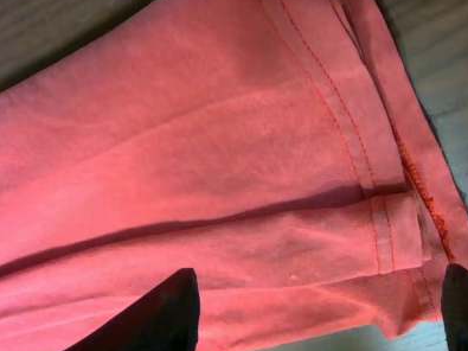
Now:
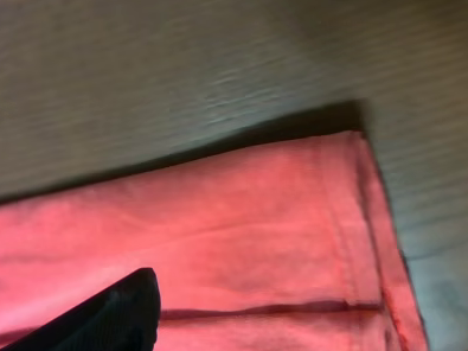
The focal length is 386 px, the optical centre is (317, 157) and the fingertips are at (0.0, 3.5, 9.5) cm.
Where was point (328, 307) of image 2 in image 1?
[340, 199]
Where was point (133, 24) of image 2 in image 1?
out of view
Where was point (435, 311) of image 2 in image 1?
out of view
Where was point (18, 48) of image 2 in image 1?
out of view
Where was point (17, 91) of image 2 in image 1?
out of view
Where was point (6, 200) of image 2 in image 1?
out of view
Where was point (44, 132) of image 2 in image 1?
out of view
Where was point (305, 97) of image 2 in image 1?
out of view
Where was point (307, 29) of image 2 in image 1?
out of view
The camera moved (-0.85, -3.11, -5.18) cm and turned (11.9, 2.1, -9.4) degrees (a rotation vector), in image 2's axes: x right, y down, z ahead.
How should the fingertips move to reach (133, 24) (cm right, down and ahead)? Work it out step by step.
Match in image 1: out of view, so can't triangulate
Estimated depth: about 17.4 cm
Right of the camera = (x - centre x) * depth / focal length = (133 - 317) * 17.4 / 386 = -8.3 cm
Down from the camera = (y - centre y) * depth / focal length = (24 - 157) * 17.4 / 386 = -6.0 cm
From the fingertips = (right, down, depth) - fingertips = (-8.3, -6.0, 17.4) - (0.0, 3.5, 9.5) = (-8.3, -9.5, 7.9) cm
If I closed now, would that point be between the fingertips? no
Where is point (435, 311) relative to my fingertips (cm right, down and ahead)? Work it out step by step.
Match in image 1: out of view, so can't triangulate
Estimated depth: about 20.5 cm
Right of the camera = (x - centre x) * depth / focal length = (435 - 317) * 20.5 / 386 = 6.3 cm
Down from the camera = (y - centre y) * depth / focal length = (311 - 157) * 20.5 / 386 = 8.2 cm
From the fingertips = (right, down, depth) - fingertips = (6.3, 8.2, 20.5) - (0.0, 3.5, 9.5) = (6.3, 4.7, 11.0) cm
If I closed now, would that point be between the fingertips? no
